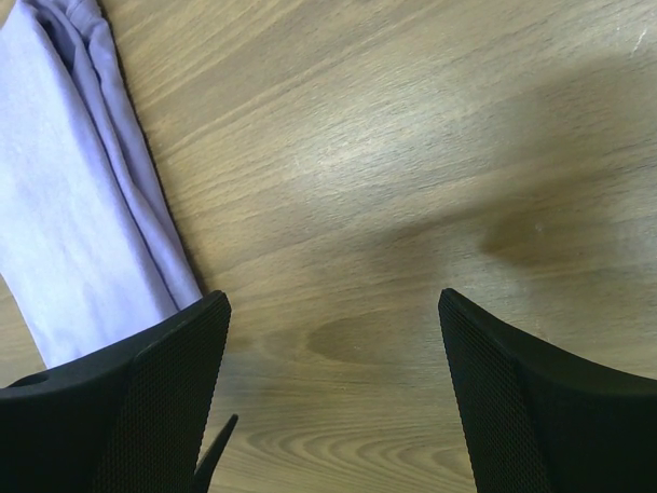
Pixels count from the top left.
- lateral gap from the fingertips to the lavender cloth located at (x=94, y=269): left: 16.1 cm
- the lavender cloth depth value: 27.8 cm
